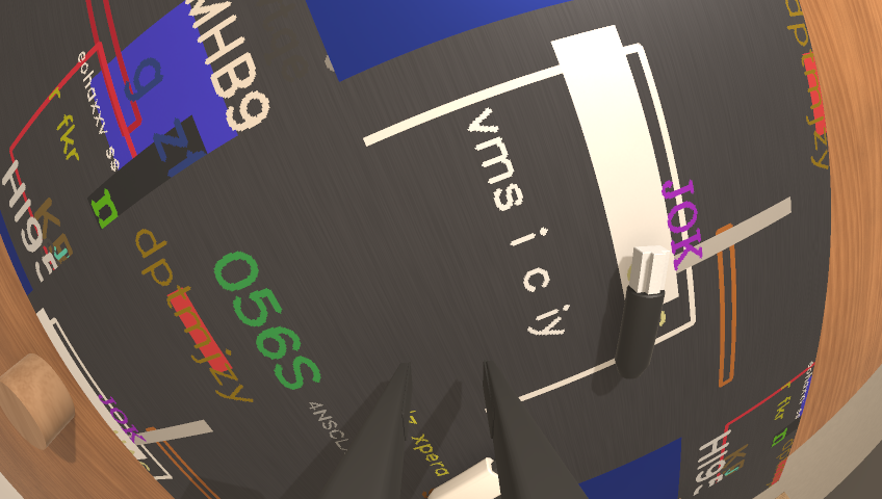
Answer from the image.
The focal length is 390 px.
The straight-line distance between the gripper tips and the surface at (378, 33) is 0.11 m.
In this image, the cylinder sits on the gripper's left.
The plug located at (642, 310) is located 0.07 m from the end effector's fingertips.
Moving straight along its axis, the tool tip reaches the level of the surface at (646, 152) after 0.01 m.
Of the surface at (795, 431) and the plug located at (471, 483), the fingertips are closer to the plug located at (471, 483).
From the viewpoint of this photo, the cylinder is 0.12 m away.
The surface at (646, 152) is positioned to the gripper's right.
